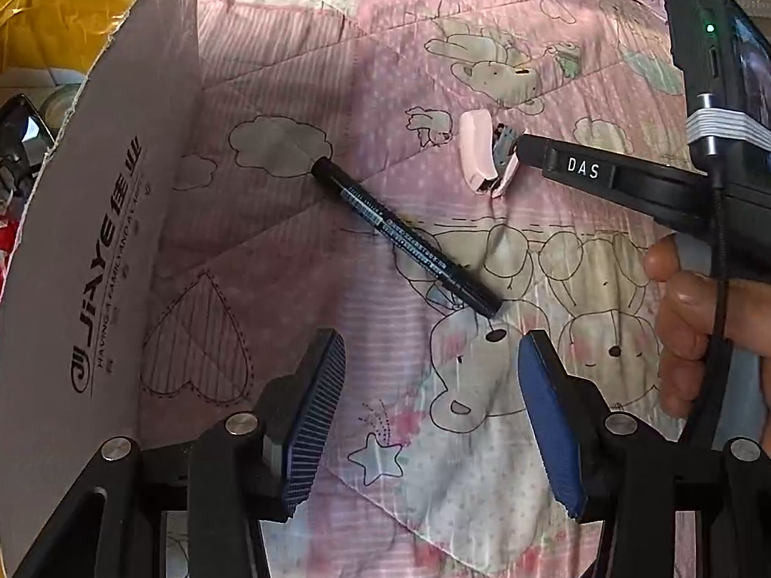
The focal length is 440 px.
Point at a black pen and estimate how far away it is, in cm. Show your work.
Location: (452, 277)
Edges: (313, 164), (496, 312)
Apparent span = √((496 - 313)² + (312 - 164)²) = 235 px
Actual span ≈ 13.6 cm
Distance = focal length · actual span / apparent span = 440 · 13.6 / 235 = 25.5 cm
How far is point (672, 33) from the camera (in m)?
0.150
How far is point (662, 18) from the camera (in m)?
0.557
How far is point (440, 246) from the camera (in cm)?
26.1
